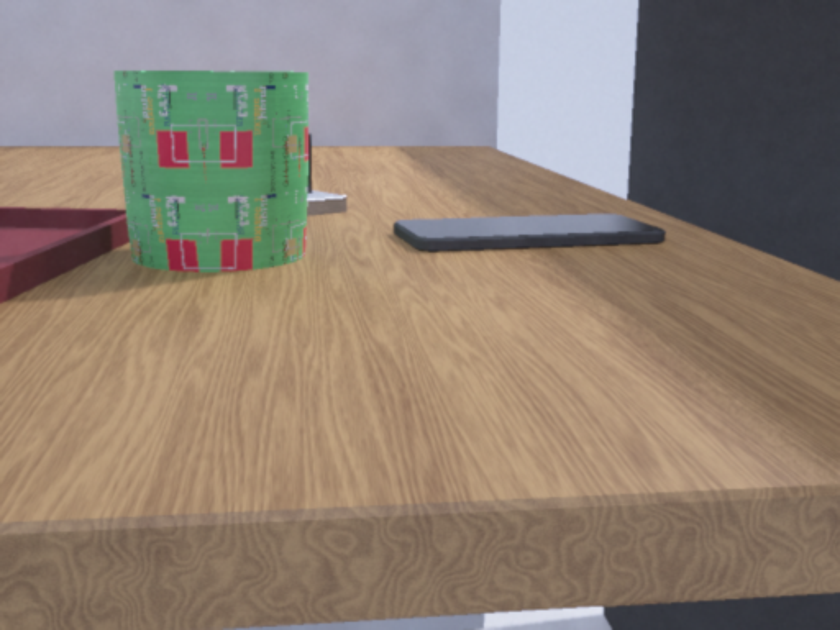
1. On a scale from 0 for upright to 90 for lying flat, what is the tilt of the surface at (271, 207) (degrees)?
3
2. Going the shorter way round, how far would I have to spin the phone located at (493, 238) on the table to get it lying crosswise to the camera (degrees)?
14
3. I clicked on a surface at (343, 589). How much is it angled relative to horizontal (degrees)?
90
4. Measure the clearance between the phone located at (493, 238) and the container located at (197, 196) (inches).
2.4
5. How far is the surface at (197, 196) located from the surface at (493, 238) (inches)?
6.6
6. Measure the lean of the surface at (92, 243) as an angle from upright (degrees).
1
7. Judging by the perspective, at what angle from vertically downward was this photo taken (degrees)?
76
